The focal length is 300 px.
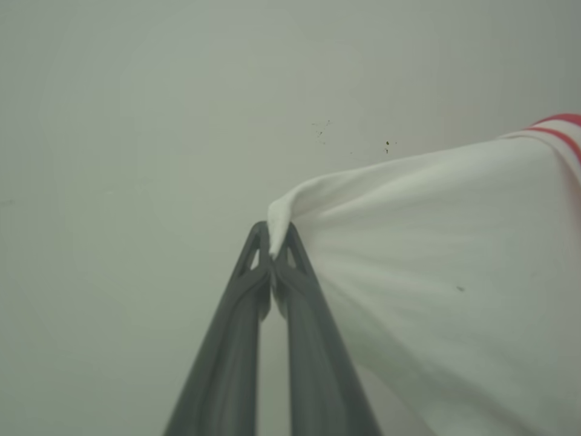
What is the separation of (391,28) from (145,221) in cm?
45.9

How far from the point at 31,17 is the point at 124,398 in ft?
1.78

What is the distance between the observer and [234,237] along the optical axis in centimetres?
38.7

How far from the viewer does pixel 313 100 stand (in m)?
0.41

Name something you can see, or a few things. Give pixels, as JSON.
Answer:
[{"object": "garment", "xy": [474, 272]}]

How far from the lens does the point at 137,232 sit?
0.39m

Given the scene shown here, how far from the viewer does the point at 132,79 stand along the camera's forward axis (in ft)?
1.24

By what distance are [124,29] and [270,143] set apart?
0.839 feet

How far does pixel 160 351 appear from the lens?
0.40 m

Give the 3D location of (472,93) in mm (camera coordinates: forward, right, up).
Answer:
(416, 262, 179)

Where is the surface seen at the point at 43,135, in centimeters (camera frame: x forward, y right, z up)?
(37.8, -33.3, 11.1)

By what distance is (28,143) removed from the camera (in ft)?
1.24

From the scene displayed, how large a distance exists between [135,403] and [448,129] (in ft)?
1.86

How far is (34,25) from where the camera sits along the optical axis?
371 millimetres

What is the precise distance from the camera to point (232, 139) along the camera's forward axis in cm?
38.1
